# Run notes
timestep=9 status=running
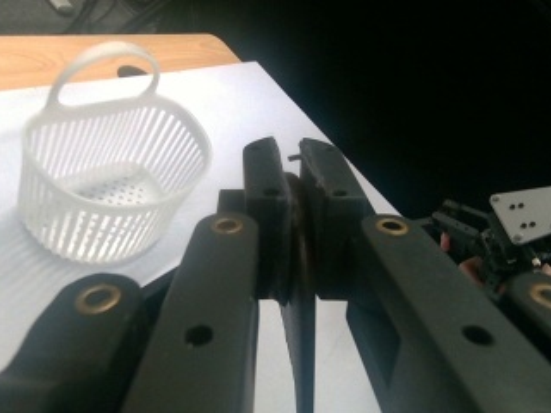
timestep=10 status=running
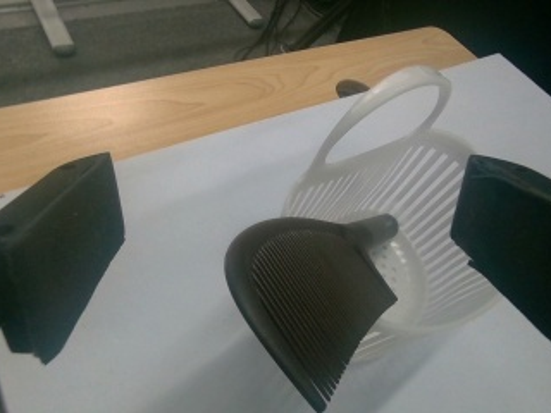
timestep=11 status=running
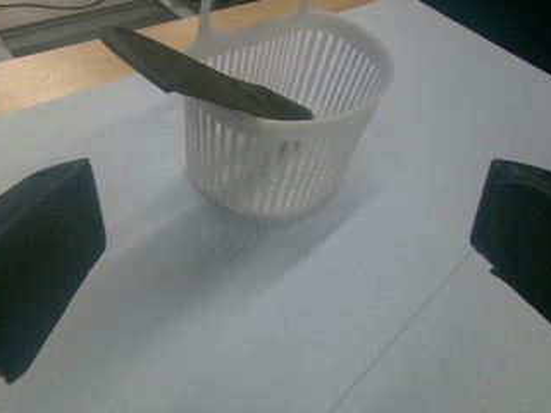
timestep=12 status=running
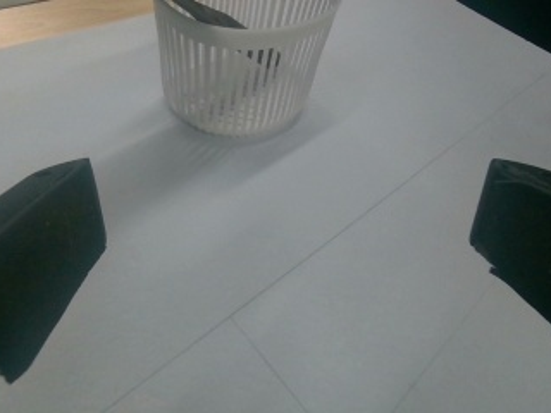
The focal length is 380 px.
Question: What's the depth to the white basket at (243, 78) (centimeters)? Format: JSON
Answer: {"answer_cm": 24.3}

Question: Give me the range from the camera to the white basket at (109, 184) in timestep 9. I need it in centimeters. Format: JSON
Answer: {"answer_cm": 34.4}

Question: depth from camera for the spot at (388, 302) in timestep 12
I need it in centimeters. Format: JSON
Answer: {"answer_cm": 23.5}

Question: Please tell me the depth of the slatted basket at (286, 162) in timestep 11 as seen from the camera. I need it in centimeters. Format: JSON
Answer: {"answer_cm": 20.7}

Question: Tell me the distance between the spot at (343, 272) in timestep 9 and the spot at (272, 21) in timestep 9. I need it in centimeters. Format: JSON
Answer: {"answer_cm": 138.2}

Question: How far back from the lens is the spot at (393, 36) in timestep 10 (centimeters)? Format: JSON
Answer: {"answer_cm": 51.4}

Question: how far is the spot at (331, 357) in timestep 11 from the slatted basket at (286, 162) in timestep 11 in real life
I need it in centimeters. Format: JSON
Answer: {"answer_cm": 11.2}

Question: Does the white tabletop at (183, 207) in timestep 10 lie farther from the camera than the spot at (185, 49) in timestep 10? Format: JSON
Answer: {"answer": false}

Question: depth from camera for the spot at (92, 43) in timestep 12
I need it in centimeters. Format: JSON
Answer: {"answer_cm": 33.3}

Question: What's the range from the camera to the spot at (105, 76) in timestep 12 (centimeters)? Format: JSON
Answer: {"answer_cm": 31.1}

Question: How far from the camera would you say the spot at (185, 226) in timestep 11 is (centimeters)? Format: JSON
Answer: {"answer_cm": 24.6}

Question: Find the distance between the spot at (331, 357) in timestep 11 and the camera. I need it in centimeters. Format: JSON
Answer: {"answer_cm": 21.2}

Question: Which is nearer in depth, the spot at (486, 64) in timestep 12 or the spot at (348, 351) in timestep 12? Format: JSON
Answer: {"answer": "spot at (348, 351) in timestep 12"}

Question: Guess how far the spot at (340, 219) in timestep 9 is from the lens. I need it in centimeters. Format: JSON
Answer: {"answer_cm": 8.7}

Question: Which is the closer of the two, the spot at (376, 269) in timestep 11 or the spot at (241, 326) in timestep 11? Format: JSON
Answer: {"answer": "spot at (241, 326) in timestep 11"}

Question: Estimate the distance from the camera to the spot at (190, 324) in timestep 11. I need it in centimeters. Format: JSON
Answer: {"answer_cm": 20.7}

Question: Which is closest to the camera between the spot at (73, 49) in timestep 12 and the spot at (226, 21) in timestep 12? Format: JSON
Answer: {"answer": "spot at (226, 21) in timestep 12"}

